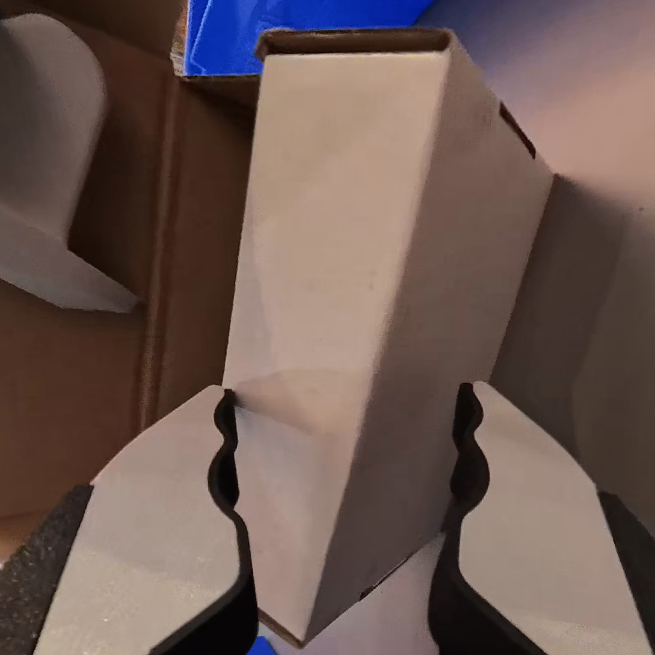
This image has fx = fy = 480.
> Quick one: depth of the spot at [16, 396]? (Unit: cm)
~15.5 centimetres.
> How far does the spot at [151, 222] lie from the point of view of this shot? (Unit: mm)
~166 millimetres.
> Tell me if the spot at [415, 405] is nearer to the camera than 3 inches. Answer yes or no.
No.
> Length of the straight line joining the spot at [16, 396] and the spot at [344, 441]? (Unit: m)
~0.109 metres.
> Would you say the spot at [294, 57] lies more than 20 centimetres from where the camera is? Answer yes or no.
No.
